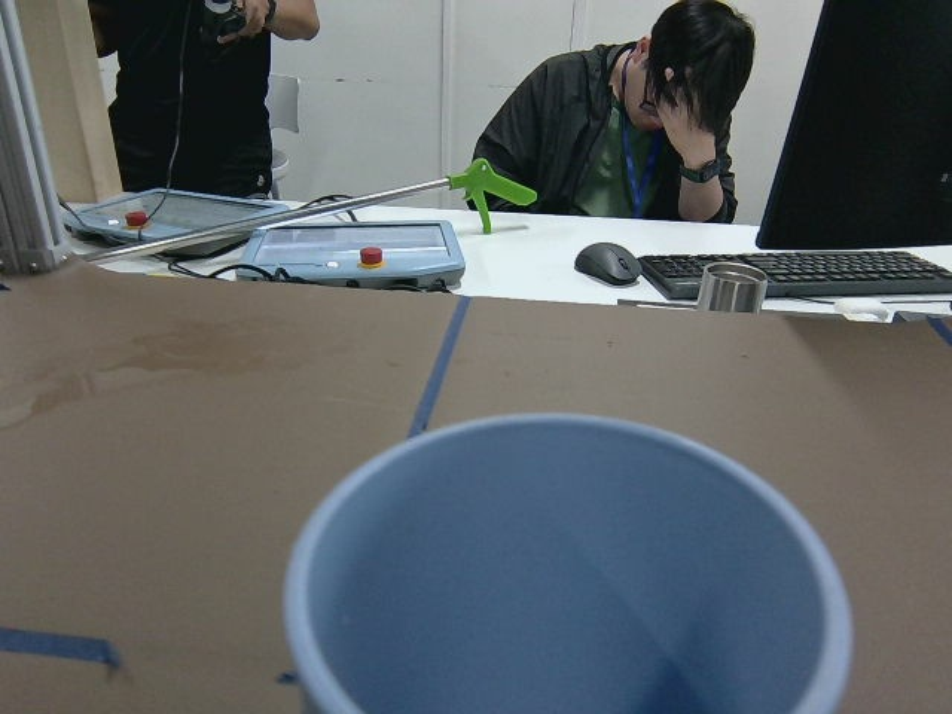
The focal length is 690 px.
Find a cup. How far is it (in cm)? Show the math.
Pixel: (732, 286)
Edges: (701, 285), (766, 289)
Apparent size = sqrt((766 - 701)**2 + (289 - 285)**2) = 65 px
Actual size ~ 5.6 cm
Depth = focal length * actual size / apparent size = 690 * 5.6 / 65 = 59.4 cm
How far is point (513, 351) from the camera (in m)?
0.52
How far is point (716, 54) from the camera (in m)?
1.18
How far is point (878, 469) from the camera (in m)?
0.39
